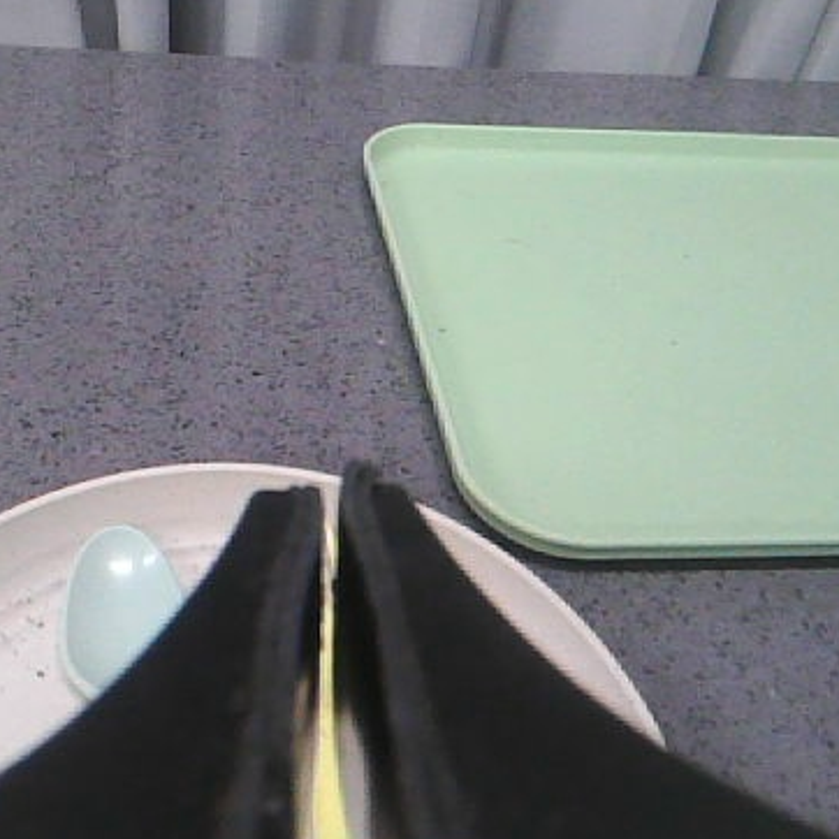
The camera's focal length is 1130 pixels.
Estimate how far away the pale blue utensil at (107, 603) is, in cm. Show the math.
Actual size: about 3.5 cm
Edge pixels: (60, 651), (160, 551)
Apparent size = sqrt((160 - 60)^2 + (651 - 551)^2) = 141 px
Depth = focal length * actual size / apparent size = 1130 * 3.5 / 141 = 28.0 cm
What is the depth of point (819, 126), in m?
0.619
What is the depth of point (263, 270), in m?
0.451
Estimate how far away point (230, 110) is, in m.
0.566
